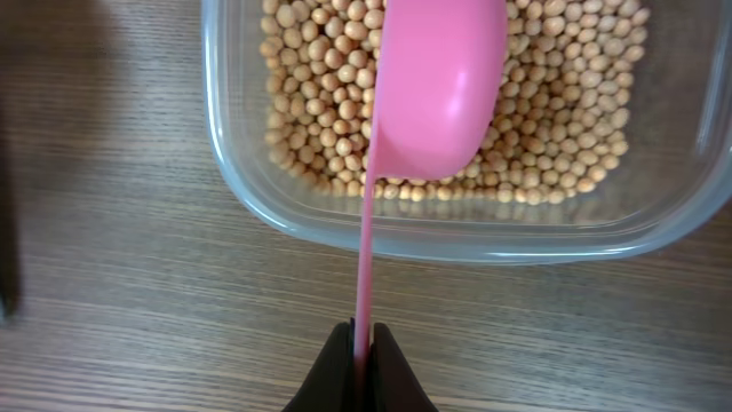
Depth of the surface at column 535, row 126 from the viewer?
5.7 inches.

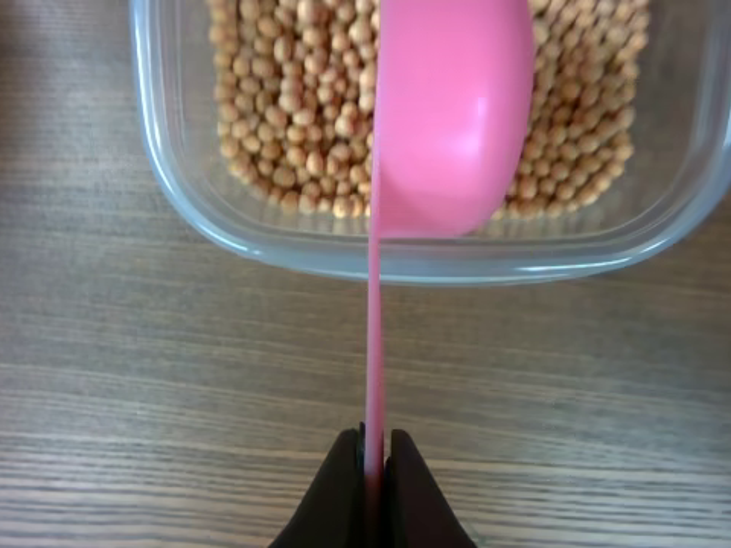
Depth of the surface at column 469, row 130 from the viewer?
4.2 inches.

